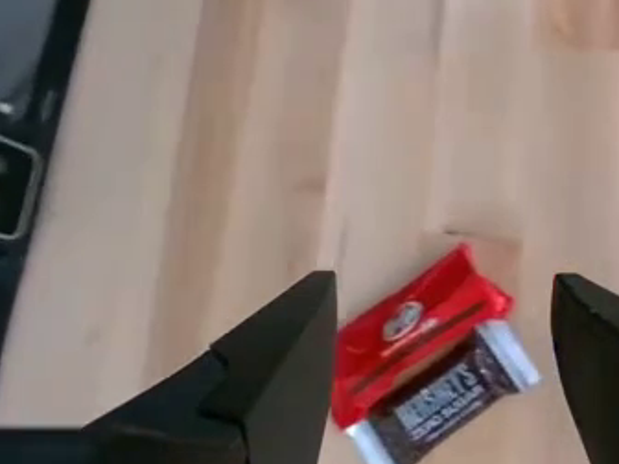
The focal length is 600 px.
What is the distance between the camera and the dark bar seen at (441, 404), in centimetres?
23.8 centimetres

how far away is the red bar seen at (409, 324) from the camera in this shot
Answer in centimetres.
23.8 centimetres

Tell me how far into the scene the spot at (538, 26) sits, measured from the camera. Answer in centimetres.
26.6 centimetres

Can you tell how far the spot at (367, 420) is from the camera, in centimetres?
24.4 centimetres

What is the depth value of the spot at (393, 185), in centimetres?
26.9 centimetres

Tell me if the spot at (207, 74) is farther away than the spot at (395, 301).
yes

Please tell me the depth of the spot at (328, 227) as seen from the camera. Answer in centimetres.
27.3 centimetres

